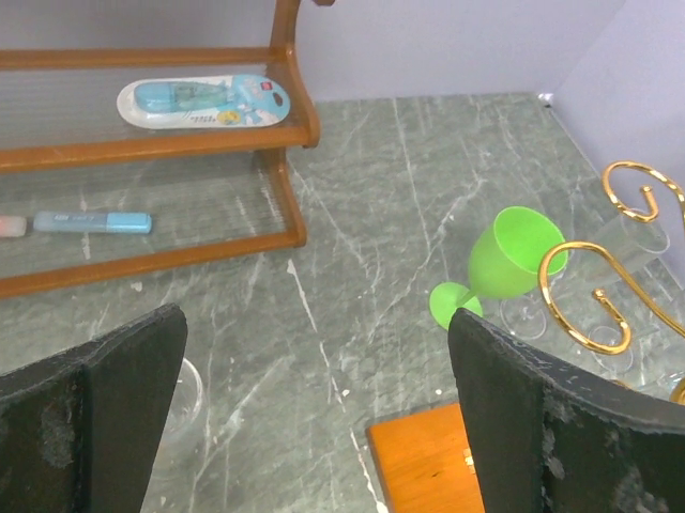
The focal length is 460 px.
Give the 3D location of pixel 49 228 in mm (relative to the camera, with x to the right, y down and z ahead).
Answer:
(-314, -30, 486)

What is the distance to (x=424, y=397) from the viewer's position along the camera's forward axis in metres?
0.53

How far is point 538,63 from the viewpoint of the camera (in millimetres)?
856

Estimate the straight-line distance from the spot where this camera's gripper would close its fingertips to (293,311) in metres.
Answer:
0.40

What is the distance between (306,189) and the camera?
64.2 centimetres

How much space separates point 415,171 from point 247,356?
38.9 cm

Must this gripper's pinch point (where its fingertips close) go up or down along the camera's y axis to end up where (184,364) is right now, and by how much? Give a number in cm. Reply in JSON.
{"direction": "down", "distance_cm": 5.5}

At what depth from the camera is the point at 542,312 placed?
0.64 metres

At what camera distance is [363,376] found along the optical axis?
523 mm

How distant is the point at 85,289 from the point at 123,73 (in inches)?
9.01

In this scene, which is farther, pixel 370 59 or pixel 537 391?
pixel 370 59

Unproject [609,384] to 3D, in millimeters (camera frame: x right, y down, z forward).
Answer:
(51, 24, 88)

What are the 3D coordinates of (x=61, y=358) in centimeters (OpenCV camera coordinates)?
(-6.0, 2.2, 9.7)

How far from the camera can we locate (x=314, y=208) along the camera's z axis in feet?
2.06

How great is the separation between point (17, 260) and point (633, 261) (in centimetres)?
84.4

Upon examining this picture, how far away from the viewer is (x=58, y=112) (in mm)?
415

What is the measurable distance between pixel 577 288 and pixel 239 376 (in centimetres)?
50.0

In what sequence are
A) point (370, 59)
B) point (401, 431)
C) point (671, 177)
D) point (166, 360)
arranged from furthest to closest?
point (671, 177)
point (370, 59)
point (401, 431)
point (166, 360)

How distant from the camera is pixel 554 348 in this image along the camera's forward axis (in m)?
0.61

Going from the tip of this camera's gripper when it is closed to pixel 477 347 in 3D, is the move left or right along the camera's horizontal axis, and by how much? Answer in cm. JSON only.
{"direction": "right", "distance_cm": 4.4}

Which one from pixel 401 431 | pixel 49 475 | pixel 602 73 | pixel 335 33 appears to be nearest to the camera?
pixel 49 475

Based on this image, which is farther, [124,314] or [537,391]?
[124,314]

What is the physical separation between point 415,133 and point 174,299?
472 mm

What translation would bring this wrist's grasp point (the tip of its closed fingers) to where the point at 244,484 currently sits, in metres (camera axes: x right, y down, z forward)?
(-0.085, 0.199, 0.286)

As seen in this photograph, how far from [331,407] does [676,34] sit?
0.78 meters

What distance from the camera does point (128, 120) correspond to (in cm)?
42.5
